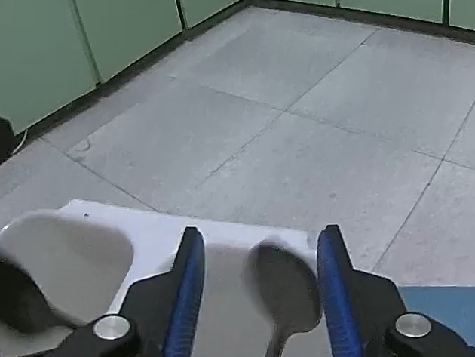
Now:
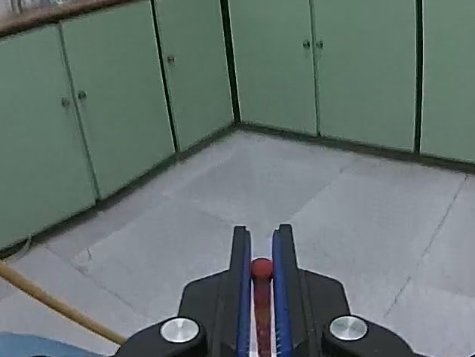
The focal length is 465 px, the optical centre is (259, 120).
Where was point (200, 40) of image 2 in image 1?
out of view
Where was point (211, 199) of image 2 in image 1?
[223, 77]
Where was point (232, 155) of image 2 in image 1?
[245, 30]
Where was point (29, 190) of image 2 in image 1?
[21, 80]
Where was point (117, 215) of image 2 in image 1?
[121, 100]
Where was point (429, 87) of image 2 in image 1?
out of view
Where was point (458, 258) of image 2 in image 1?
out of view
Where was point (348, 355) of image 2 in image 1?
on the gripper
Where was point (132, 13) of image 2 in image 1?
out of view
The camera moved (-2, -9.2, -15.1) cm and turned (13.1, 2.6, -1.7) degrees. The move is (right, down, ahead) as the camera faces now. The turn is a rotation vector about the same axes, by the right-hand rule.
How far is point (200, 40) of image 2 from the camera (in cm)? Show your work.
Match in image 1: out of view, so can't triangulate
Depth ~ 205.4 cm
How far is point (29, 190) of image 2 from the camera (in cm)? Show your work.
Match in image 1: (21, 80)
Lens distortion: too large to triangulate
Depth ~ 144.2 cm
